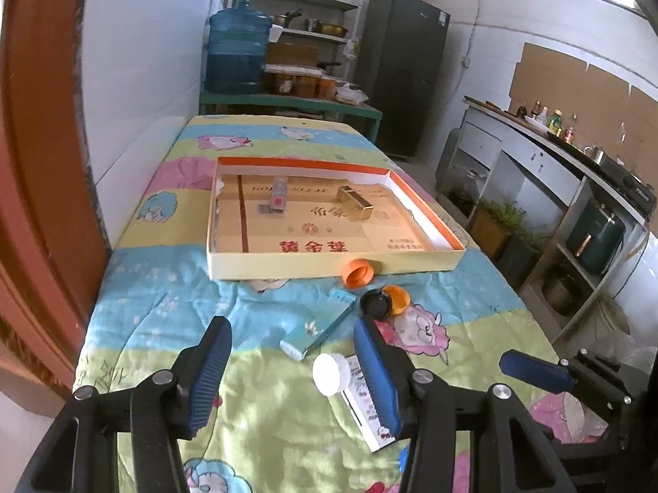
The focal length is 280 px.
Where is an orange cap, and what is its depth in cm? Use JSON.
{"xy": [400, 297], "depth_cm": 25.7}
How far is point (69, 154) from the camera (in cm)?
16.6
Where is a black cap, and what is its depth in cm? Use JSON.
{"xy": [374, 304], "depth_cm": 24.3}
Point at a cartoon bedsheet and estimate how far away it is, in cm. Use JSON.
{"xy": [283, 453], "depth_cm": 14.6}
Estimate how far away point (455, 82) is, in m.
1.77
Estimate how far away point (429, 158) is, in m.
2.23
